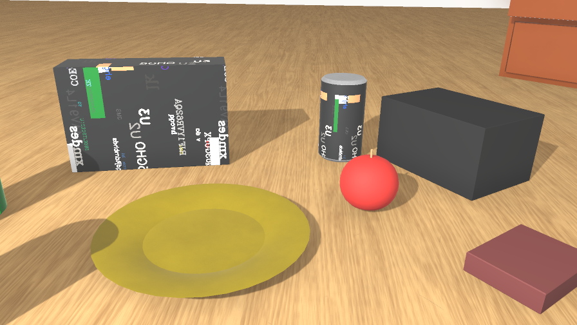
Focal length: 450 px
Who is nearer to the camera, the plate at column 199, row 240 or the box at column 143, row 112? Pretty sure it's the plate.
Is it the point at column 460, row 303 or the point at column 250, row 178 that's farther from the camera? The point at column 250, row 178 is the more distant one.
closer one? the point at column 444, row 307 / the point at column 500, row 129 Going with the point at column 444, row 307.
I'm trying to tell which is farther from the camera, the point at column 143, row 108 or the point at column 82, row 230. The point at column 143, row 108 is deeper.
